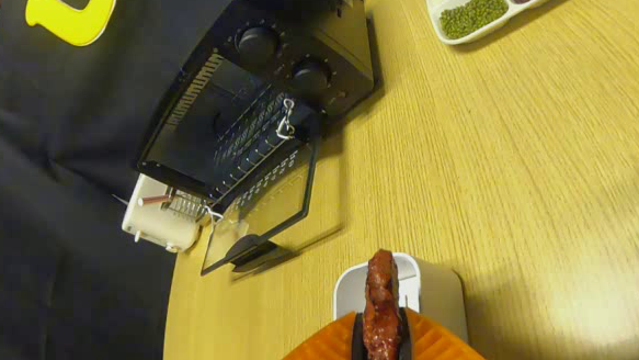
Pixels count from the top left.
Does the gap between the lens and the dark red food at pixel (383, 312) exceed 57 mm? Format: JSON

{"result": true}

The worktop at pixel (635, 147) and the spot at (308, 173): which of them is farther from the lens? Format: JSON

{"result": "spot at (308, 173)"}

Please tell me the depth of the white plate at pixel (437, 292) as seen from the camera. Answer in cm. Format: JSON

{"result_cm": 16.0}

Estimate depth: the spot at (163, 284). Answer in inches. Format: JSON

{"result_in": 48.7}

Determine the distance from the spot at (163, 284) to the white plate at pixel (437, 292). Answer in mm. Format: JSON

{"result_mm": 1334}

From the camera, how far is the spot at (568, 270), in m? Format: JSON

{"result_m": 0.133}

